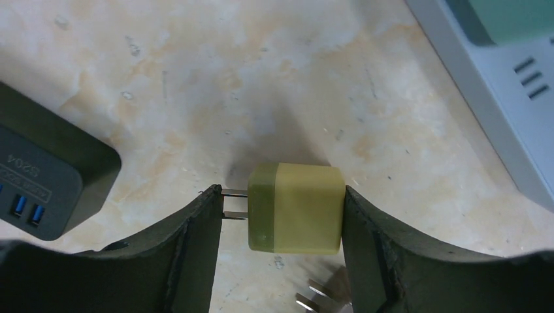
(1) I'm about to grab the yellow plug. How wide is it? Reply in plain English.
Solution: About 1.7 in across.
